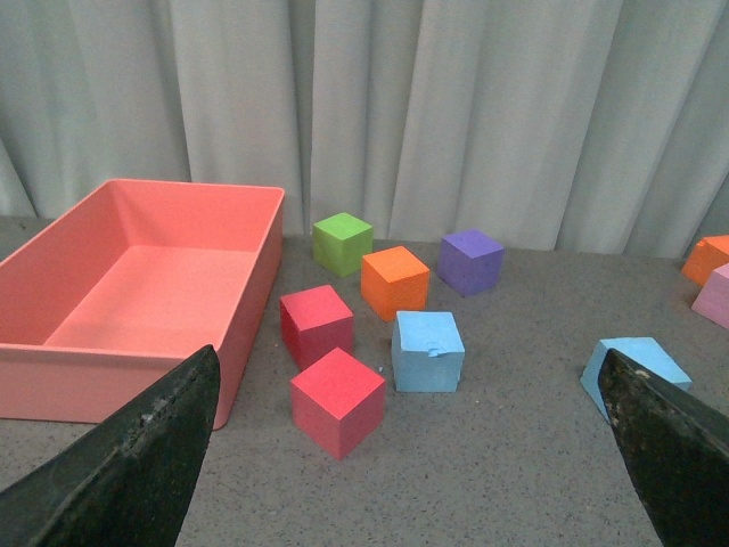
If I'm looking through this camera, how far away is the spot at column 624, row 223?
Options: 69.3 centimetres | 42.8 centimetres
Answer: 69.3 centimetres
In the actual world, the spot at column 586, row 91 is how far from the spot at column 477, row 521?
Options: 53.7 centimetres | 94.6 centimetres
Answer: 53.7 centimetres
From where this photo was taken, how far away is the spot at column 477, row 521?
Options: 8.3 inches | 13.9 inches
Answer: 13.9 inches
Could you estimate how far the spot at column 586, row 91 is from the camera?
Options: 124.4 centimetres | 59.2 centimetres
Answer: 59.2 centimetres
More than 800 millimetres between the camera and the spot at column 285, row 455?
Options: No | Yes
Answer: No
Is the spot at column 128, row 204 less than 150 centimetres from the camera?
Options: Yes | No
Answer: Yes
